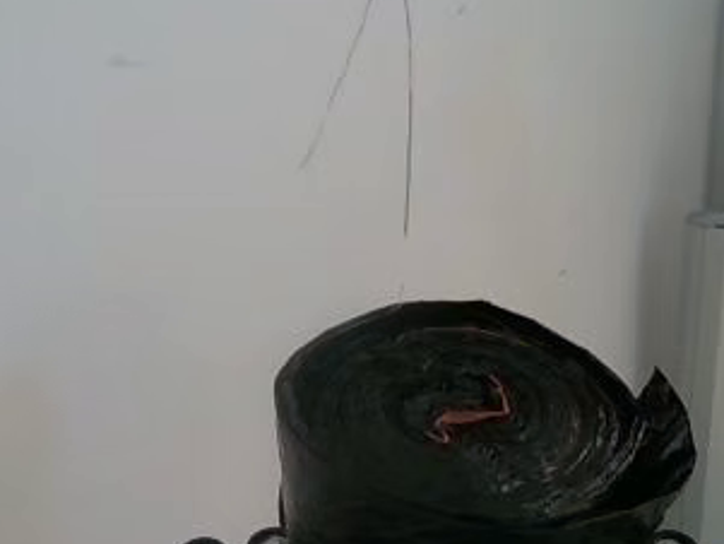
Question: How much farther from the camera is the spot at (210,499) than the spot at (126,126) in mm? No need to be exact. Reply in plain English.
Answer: The depth gap between the spot at (126,126) and the farther spot at (210,499) is 60 millimeters.

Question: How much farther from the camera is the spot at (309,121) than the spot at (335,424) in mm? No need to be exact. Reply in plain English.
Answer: The depth gap between the spot at (335,424) and the farther spot at (309,121) is 213 millimeters.

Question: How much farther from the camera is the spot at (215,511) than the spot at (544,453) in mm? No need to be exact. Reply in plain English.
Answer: The depth gap between the spot at (544,453) and the farther spot at (215,511) is 193 millimeters.

